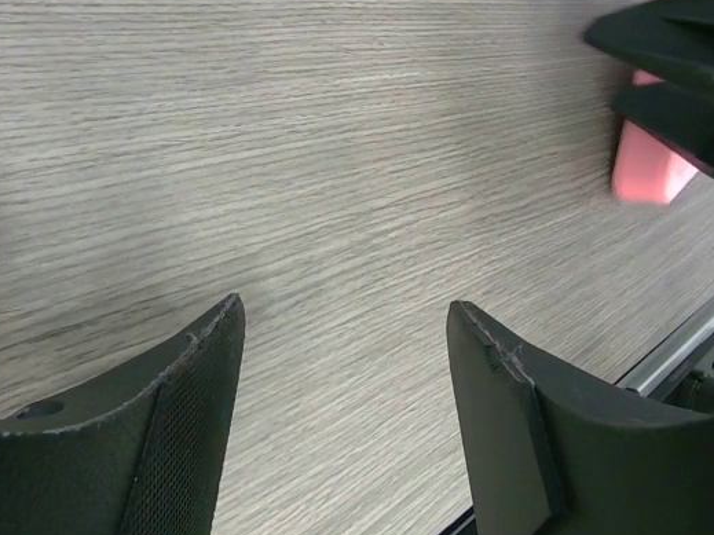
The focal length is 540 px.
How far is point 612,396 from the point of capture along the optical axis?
8.4cm

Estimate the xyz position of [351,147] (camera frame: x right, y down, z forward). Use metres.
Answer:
(-0.002, -0.046, 0.205)

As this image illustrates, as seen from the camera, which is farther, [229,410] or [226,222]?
[226,222]

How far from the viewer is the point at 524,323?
0.914 ft

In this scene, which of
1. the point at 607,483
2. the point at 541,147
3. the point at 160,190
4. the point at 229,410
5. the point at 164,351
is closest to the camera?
the point at 607,483

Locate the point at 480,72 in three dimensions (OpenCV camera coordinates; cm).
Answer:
(5.9, -9.3, 25.2)

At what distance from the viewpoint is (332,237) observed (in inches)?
7.89

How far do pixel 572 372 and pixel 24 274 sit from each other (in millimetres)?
133

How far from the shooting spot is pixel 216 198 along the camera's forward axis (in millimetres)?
172

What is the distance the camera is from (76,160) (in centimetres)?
14.6

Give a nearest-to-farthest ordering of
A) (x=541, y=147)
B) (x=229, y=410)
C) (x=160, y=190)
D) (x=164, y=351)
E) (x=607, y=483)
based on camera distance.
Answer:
(x=607, y=483) < (x=164, y=351) < (x=229, y=410) < (x=160, y=190) < (x=541, y=147)

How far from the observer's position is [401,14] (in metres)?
0.218

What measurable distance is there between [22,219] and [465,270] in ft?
0.576

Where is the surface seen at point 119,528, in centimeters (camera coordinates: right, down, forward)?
(-3.1, 3.4, 7.2)

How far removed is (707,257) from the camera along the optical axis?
441 millimetres

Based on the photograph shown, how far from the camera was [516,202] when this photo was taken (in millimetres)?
272

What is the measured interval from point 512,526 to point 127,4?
0.534ft

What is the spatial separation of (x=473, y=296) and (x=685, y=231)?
258 mm

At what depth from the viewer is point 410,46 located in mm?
222

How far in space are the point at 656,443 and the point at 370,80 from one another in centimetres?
18.4

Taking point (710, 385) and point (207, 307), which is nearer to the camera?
point (207, 307)

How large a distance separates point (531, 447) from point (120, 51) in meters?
0.147

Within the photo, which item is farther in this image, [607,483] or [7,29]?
[7,29]
